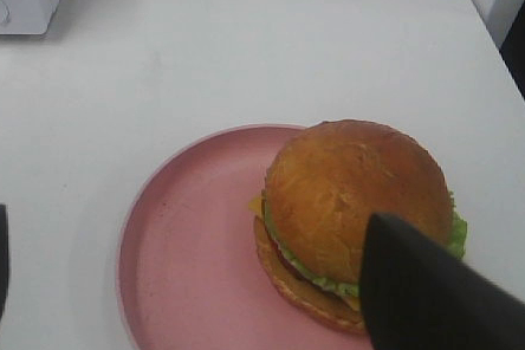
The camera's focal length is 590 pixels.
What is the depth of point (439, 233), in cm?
30.2
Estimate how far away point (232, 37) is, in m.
0.546
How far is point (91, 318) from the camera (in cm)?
36.2
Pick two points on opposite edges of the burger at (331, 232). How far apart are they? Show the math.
True size ~ 11.5 cm
Opposite edges: (271, 279), (431, 156)
Apparent size = sqrt((431 - 271)**2 + (279 - 156)**2) = 202 px
